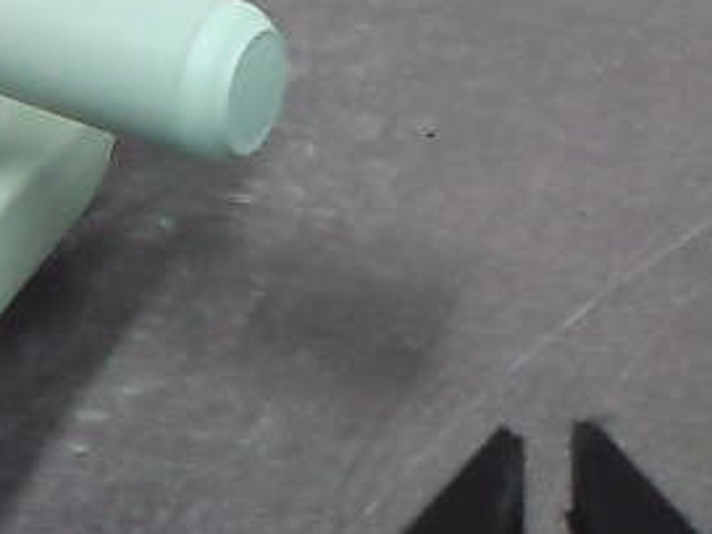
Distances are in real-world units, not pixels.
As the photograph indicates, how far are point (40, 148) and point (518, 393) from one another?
13.8cm

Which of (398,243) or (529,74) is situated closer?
(398,243)

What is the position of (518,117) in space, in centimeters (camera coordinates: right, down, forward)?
(6.2, -5.8, 45.3)

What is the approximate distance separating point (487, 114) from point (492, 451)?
0.347 metres

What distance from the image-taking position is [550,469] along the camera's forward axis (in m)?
0.302

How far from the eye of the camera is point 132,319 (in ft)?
1.126

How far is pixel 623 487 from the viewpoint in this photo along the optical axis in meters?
0.105

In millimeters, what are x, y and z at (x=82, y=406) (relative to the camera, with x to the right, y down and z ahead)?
(-67, 34, 315)

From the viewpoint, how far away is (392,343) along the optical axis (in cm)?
34.0

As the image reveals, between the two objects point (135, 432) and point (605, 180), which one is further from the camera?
point (605, 180)

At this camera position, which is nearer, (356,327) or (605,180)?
(356,327)

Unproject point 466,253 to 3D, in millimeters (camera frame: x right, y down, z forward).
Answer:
(35, -4, 376)

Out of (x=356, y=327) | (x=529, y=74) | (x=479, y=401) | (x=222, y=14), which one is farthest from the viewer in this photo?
(x=529, y=74)

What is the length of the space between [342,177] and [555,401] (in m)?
0.125

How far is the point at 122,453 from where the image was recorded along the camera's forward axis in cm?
30.2

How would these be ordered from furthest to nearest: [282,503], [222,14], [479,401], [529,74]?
[529,74]
[479,401]
[282,503]
[222,14]

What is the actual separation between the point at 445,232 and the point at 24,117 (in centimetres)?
13.5

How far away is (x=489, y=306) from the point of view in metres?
0.355

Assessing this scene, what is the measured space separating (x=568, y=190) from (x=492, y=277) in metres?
0.063

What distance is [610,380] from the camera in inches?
13.00

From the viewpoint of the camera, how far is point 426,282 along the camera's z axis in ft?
1.193

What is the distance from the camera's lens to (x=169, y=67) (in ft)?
0.715

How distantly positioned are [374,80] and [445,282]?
13.4 centimetres
